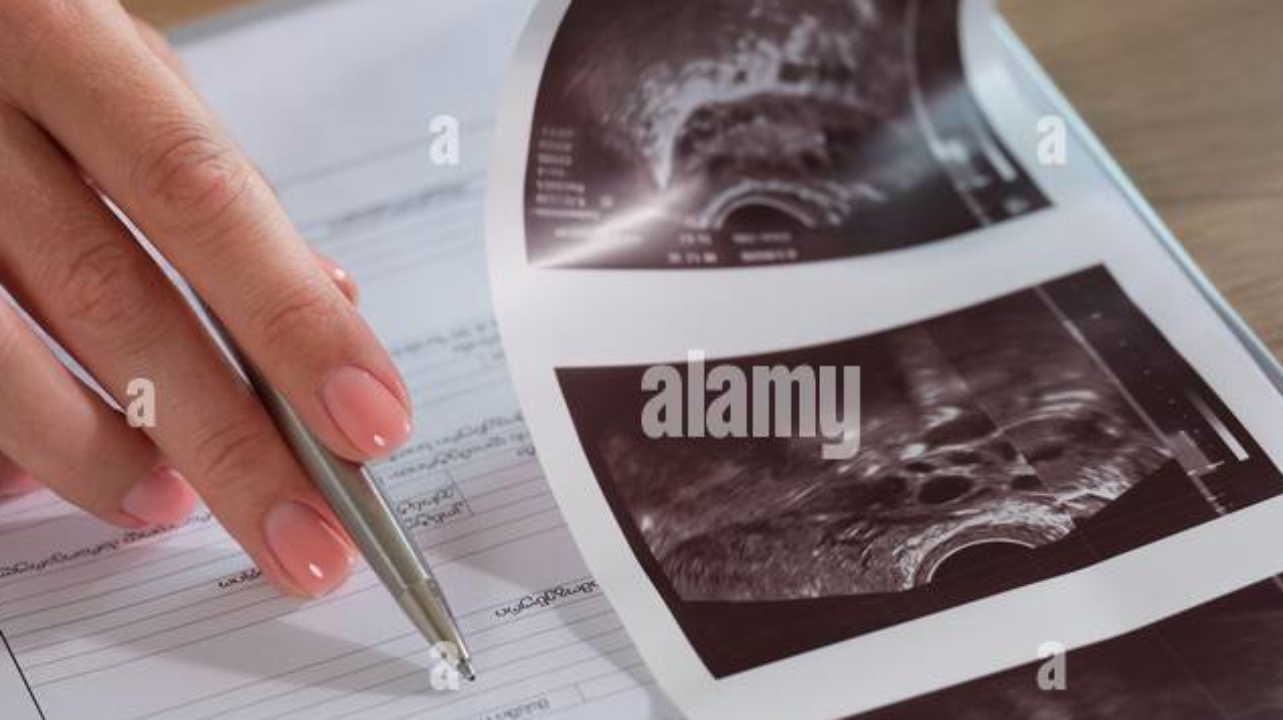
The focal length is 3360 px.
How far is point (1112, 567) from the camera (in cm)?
52.3
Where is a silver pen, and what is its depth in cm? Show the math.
Pixel: (363, 514)
Edges: (197, 302), (476, 674)
Span in the image = sqrt((476 - 197)^2 + (674 - 302)^2) = 465 px
Actual span ≈ 7.3 cm
Depth = focal length * actual span / span in the image = 3360 * 7.3 / 465 = 52.7 cm
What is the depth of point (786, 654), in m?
0.514
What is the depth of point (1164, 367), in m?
0.559
